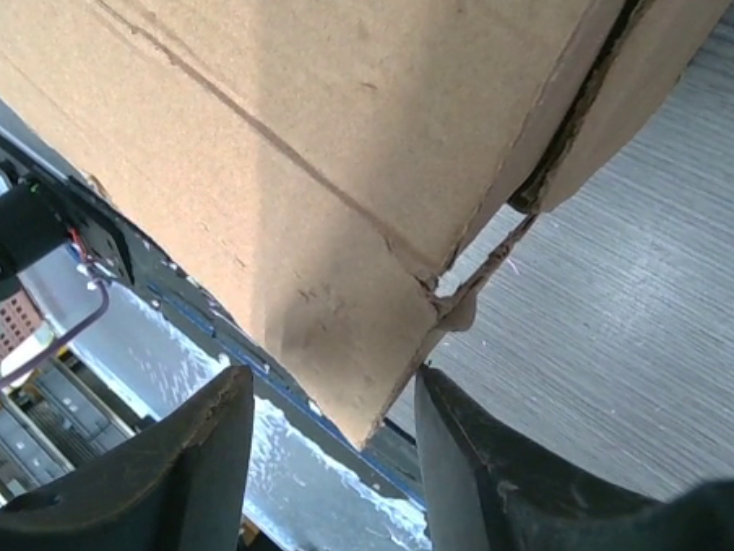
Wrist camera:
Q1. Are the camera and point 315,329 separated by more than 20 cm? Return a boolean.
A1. false

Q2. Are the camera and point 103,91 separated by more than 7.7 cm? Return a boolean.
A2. true

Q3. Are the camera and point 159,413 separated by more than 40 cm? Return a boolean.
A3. true

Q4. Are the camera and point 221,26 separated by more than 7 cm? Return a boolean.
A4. true

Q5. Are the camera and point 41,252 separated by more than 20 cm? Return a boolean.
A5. true

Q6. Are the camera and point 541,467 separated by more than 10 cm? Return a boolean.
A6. false

